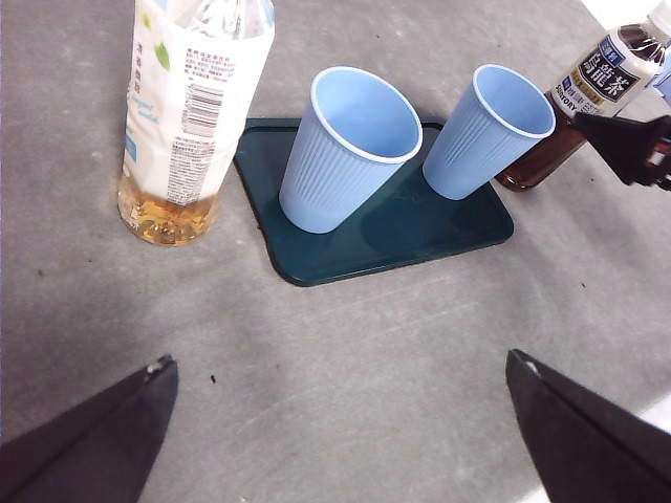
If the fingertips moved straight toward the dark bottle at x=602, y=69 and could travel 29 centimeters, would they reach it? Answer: No.
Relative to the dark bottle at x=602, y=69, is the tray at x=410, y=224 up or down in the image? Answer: down
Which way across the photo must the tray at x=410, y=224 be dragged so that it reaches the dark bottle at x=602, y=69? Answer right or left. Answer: right
